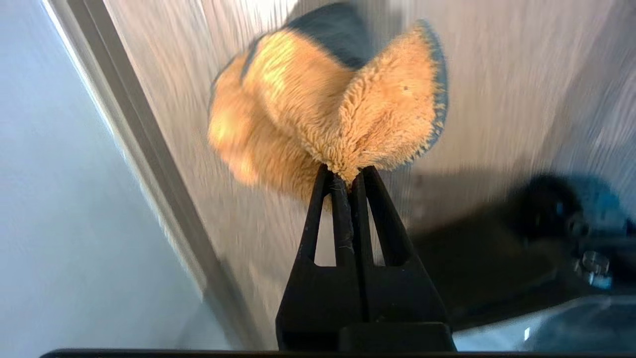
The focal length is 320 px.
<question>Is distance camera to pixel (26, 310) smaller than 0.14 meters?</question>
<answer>Nope</answer>
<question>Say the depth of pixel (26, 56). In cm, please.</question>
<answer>Approximately 30.5 centimeters.</answer>
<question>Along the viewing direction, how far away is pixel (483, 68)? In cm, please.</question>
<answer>About 42.6 centimeters from the camera.</answer>
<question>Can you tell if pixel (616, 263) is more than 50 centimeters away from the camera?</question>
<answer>Nope</answer>
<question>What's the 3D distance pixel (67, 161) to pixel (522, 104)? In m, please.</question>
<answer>roughly 0.572 meters</answer>
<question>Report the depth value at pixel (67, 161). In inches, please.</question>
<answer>I'd say 13.5 inches.</answer>
